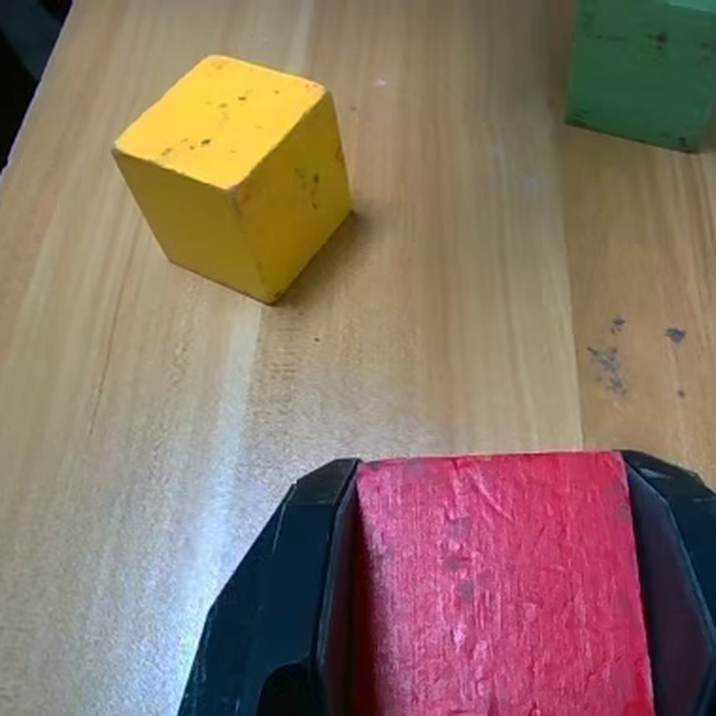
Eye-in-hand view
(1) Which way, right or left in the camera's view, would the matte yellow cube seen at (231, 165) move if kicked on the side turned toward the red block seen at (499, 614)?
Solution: left
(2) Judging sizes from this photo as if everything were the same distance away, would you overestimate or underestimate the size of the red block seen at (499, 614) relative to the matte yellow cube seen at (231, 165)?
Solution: overestimate
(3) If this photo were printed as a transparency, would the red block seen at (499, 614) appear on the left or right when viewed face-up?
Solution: right
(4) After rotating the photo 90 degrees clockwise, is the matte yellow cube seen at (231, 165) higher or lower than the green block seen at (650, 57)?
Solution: higher
